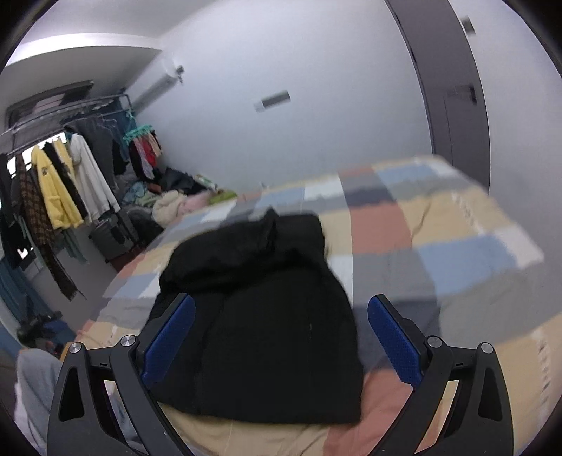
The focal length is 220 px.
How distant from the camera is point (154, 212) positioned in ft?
6.757

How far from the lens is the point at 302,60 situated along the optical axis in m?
1.477

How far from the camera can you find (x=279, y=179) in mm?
2199

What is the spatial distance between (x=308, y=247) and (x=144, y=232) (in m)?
2.135

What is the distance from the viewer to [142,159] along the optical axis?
1793mm

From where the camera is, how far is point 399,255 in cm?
47.3

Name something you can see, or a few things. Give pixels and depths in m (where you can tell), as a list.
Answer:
- clothes rack (60, 175)
- bed (439, 246): 0.436 m
- jacket (260, 316): 0.425 m
- door (453, 88)

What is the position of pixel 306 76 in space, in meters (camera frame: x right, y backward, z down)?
(0.242, -1.567, -1.433)

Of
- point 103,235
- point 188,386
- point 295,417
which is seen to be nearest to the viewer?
point 295,417

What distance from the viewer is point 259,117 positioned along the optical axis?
1869 mm

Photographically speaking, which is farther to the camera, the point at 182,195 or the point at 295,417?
the point at 182,195

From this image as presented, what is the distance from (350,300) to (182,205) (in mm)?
2039

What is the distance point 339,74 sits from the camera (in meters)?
1.488

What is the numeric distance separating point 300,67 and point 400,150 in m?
1.224

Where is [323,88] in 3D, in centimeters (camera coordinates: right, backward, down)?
(39.7, -159.8, -132.4)

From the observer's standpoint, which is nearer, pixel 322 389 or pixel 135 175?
pixel 322 389

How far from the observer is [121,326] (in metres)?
0.605

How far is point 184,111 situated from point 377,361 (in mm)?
2561
